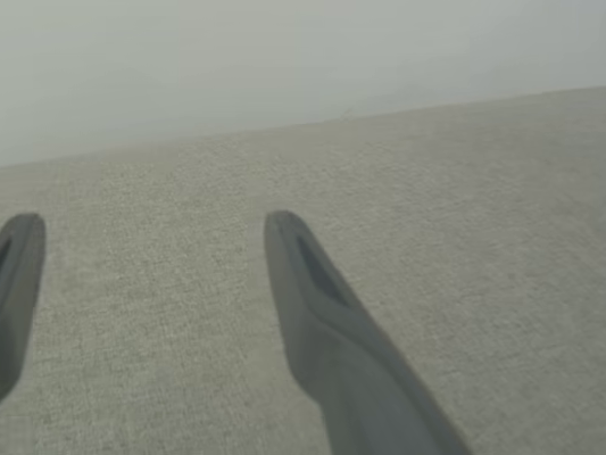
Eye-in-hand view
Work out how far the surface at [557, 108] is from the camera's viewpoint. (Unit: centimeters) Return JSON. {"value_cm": 47.1}
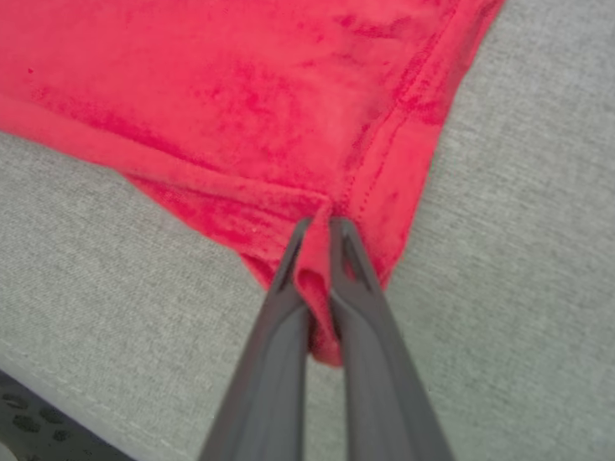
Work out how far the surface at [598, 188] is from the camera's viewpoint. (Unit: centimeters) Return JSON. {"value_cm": 13.0}
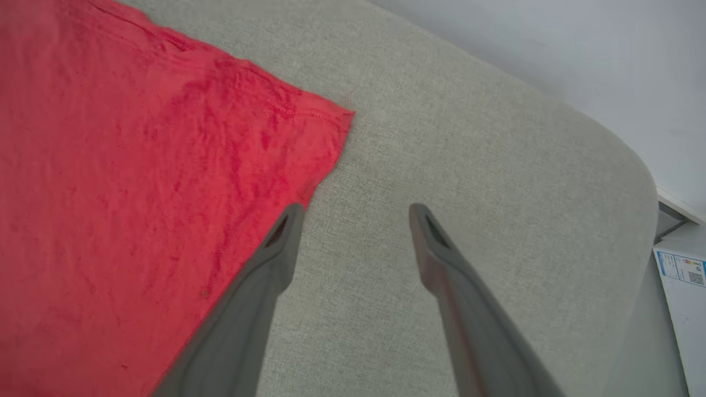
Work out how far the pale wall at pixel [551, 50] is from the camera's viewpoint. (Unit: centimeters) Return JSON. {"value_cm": 36.5}
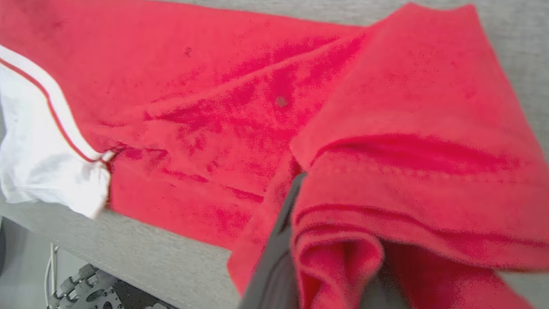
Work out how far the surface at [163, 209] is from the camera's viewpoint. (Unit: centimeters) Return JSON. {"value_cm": 22.5}
